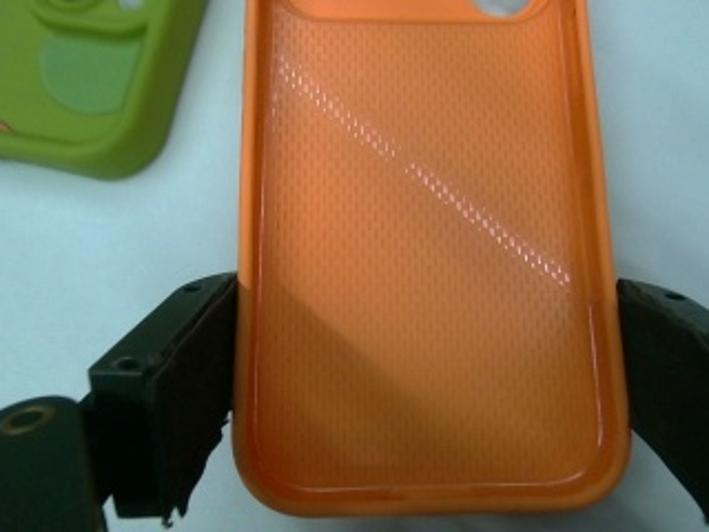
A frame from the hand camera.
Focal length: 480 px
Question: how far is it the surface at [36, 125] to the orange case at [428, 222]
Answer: Somewhere around 9.9 centimeters.

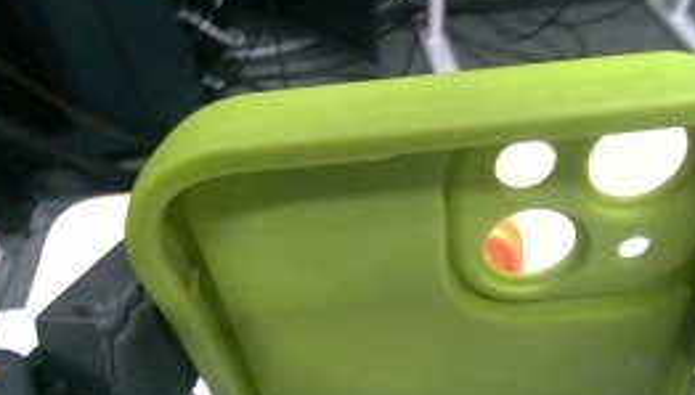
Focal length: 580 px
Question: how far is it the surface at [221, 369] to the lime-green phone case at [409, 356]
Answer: Somewhere around 2.7 centimeters.

